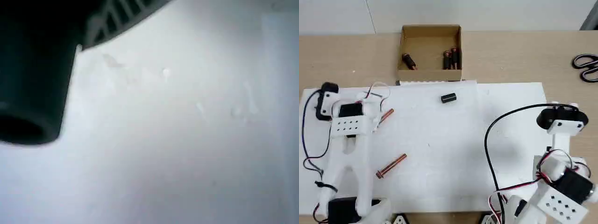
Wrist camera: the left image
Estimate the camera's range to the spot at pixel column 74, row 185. about 106 mm
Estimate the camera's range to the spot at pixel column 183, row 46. about 104 mm
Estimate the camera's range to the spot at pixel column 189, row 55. about 105 mm
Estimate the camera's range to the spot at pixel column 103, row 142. about 105 mm
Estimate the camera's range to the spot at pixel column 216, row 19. about 104 mm
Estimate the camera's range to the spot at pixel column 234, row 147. about 107 mm
